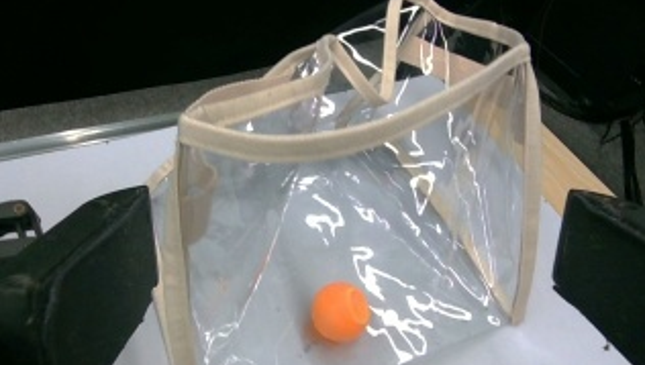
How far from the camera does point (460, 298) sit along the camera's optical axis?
1.150ft

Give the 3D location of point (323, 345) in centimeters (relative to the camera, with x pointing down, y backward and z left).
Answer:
(11.7, -31.8, -0.1)

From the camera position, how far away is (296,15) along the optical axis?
133.3 centimetres

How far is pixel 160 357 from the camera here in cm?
30.2

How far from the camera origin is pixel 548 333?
0.34 meters

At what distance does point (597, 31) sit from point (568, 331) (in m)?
1.39

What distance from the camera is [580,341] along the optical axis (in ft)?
1.10

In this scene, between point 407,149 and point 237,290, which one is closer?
point 237,290

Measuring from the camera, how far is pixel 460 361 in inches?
12.57

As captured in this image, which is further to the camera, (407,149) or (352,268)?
(407,149)

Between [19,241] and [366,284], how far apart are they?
234mm

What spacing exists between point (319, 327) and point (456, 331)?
10.5 cm

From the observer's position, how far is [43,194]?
1.230ft

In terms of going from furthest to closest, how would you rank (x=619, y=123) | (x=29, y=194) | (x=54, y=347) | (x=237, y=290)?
(x=619, y=123) > (x=29, y=194) > (x=237, y=290) > (x=54, y=347)

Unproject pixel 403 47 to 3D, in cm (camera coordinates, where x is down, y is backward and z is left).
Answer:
(-12.2, -40.0, -7.3)

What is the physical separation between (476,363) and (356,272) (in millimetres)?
109

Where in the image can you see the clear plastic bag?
[366,221]

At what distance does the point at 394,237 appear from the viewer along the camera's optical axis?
1.253 ft
